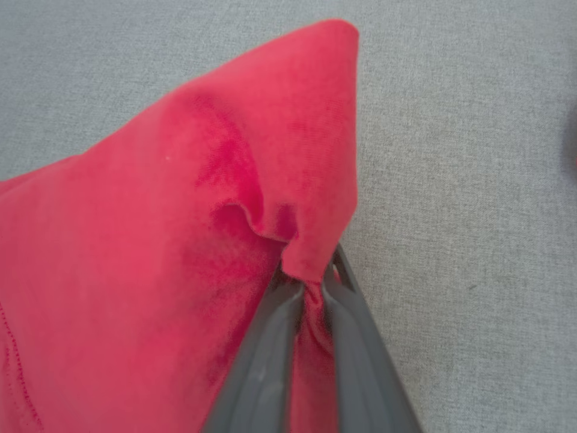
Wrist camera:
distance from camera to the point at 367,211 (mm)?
162 mm.
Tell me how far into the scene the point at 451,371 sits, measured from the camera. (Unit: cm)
13.2 cm.
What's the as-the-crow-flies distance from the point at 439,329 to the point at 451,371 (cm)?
2.1 cm.
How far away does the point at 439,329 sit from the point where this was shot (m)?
0.138 m.
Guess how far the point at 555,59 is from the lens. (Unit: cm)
17.9 cm.
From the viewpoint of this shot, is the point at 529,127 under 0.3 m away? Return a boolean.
True
